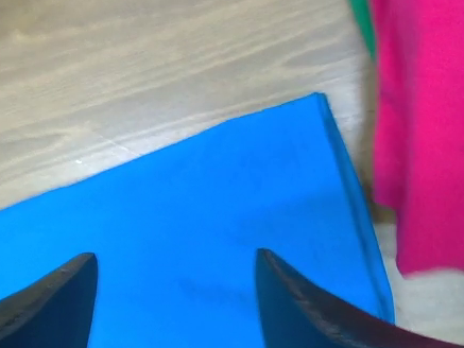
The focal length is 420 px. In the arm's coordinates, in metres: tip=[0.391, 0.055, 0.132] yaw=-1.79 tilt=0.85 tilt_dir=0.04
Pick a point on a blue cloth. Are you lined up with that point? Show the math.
Blue cloth: at (174, 223)
Spot straight below the gripper: (233, 226)
Error right in the picture ~ -0.037 m
Error up in the picture ~ 0.002 m
Picture right, in the arm's axes = (cos(yaw), sin(yaw)) = (cos(-1.79), sin(-1.79)) = (-0.217, -0.976)
Picture up, in the arm's axes = (-sin(yaw), cos(yaw)) = (0.976, -0.217)
Move = error right * picture right + error up * picture up = -0.037 * (-0.217, -0.976) + 0.002 * (0.976, -0.217) = (0.010, 0.036) m
Target = tip + move = (0.391, 0.055) + (0.010, 0.036) = (0.401, 0.091) m
Distance to move = sqrt(0.010**2 + 0.036**2) = 0.037 m
Lined up (within 0.02 m)? 0.037 >= 0.02, so no
